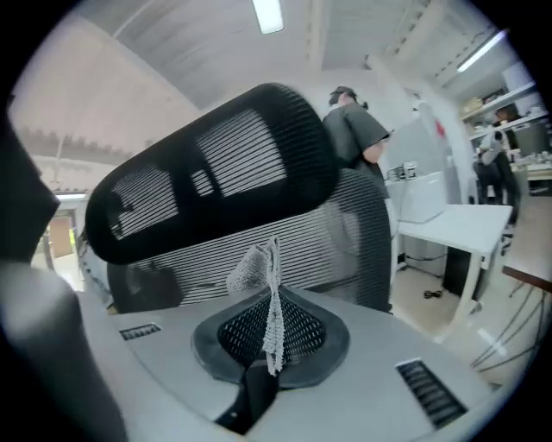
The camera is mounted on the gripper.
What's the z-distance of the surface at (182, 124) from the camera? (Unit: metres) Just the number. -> 1.87
